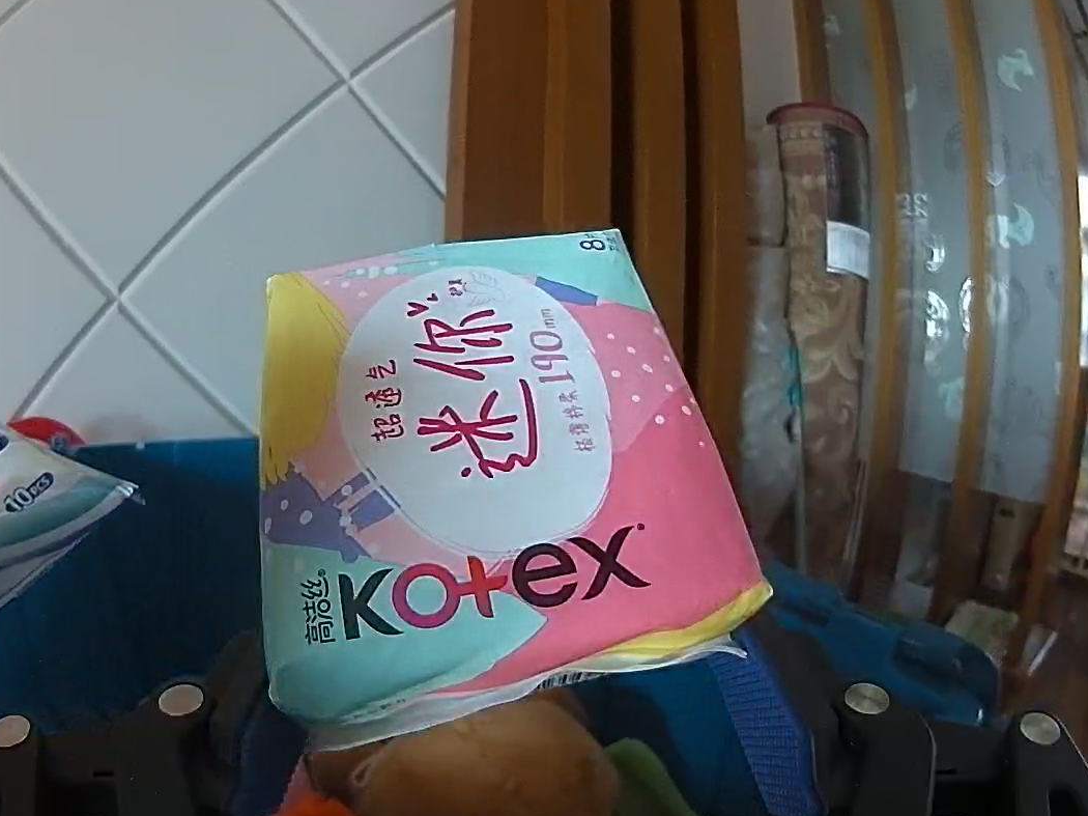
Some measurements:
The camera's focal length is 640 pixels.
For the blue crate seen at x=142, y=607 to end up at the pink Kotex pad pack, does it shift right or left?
right

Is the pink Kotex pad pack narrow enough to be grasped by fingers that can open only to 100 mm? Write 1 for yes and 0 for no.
1

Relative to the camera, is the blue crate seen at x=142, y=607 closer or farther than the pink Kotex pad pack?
farther

